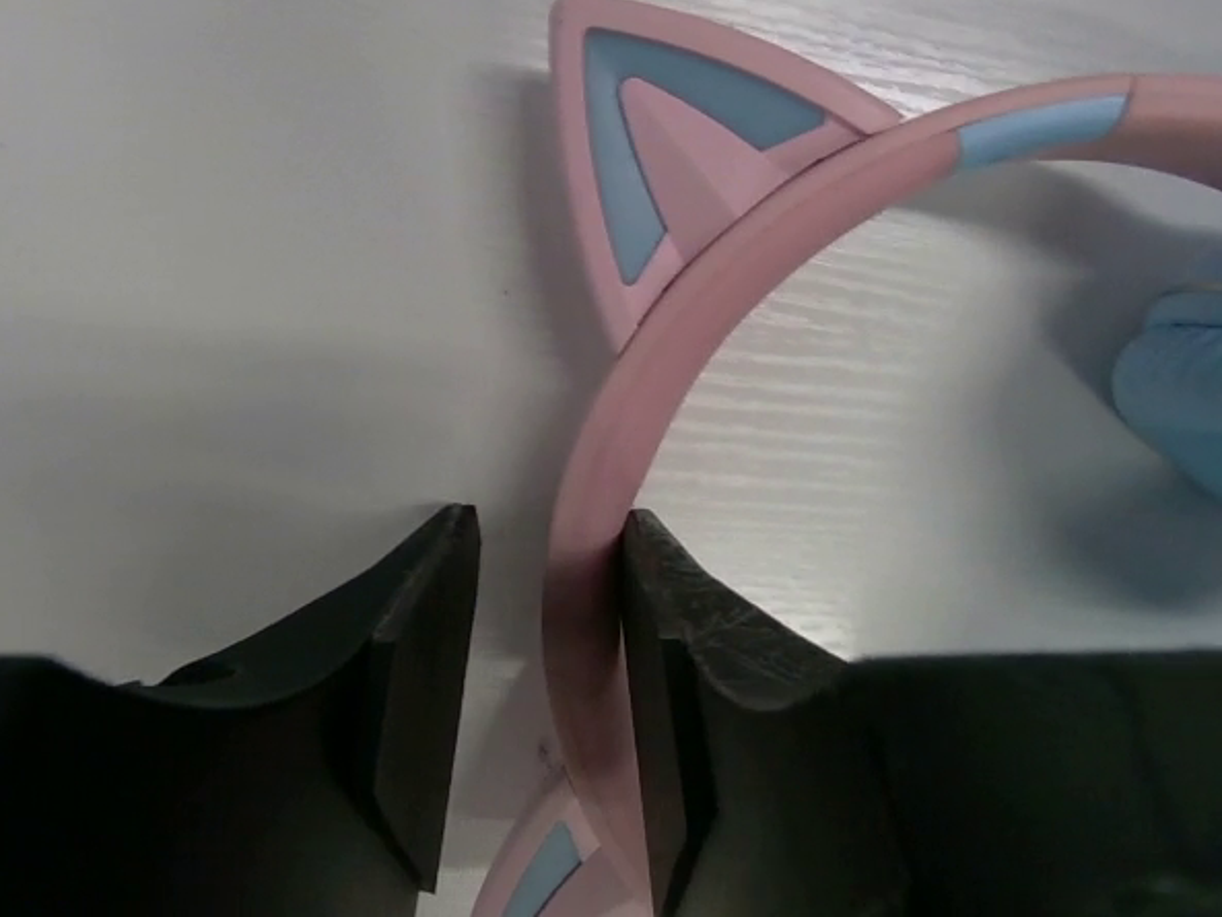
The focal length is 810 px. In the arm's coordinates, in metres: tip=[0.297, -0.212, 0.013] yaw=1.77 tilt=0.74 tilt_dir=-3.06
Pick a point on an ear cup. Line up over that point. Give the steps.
Ear cup: at (1171, 376)
Going straight down, the gripper lands at: (542, 521)
Error right in the image: about 0.110 m
Error up in the image: about 0.026 m
Image right, in the arm's axes = (cos(yaw), sin(yaw)) = (cos(1.77), sin(1.77)) = (-0.198, 0.980)
Image up, in the arm's axes = (-sin(yaw), cos(yaw)) = (-0.980, -0.198)
Move = error right * image right + error up * image up = 0.110 * (-0.198, 0.980) + 0.026 * (-0.980, -0.198) = (-0.047, 0.103) m
New position = tip + move = (0.297, -0.212) + (-0.047, 0.103) = (0.250, -0.109) m
Distance to move = sqrt((-0.047)^2 + 0.103^2) = 0.113 m
Already lined up (within 0.02 m)? 0.113 >= 0.02, so no
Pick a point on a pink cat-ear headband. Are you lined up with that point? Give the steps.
Pink cat-ear headband: at (722, 159)
Going straight down, the gripper lands at: (542, 521)
Error right in the image: about 0.027 m
Error up in the image: about 0.061 m
Image right, in the arm's axes = (cos(yaw), sin(yaw)) = (cos(1.77), sin(1.77)) = (-0.198, 0.980)
Image up, in the arm's axes = (-sin(yaw), cos(yaw)) = (-0.980, -0.198)
Move = error right * image right + error up * image up = 0.027 * (-0.198, 0.980) + 0.061 * (-0.980, -0.198) = (-0.065, 0.014) m
New position = tip + move = (0.297, -0.212) + (-0.065, 0.014) = (0.232, -0.198) m
Distance to move = sqrt((-0.065)^2 + 0.014^2) = 0.066 m
Lined up (within 0.02 m)? 0.066 >= 0.02, so no
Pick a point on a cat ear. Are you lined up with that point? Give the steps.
Cat ear: at (689, 114)
Going straight down, the gripper lands at: (542, 521)
Error right in the image: about 0.022 m
Error up in the image: about 0.067 m
Image right, in the arm's axes = (cos(yaw), sin(yaw)) = (cos(1.77), sin(1.77)) = (-0.198, 0.980)
Image up, in the arm's axes = (-sin(yaw), cos(yaw)) = (-0.980, -0.198)
Move = error right * image right + error up * image up = 0.022 * (-0.198, 0.980) + 0.067 * (-0.980, -0.198) = (-0.070, 0.008) m
New position = tip + move = (0.297, -0.212) + (-0.070, 0.008) = (0.227, -0.204) m
Distance to move = sqrt((-0.070)^2 + 0.008^2) = 0.070 m
Lined up (within 0.02 m)? 0.070 >= 0.02, so no
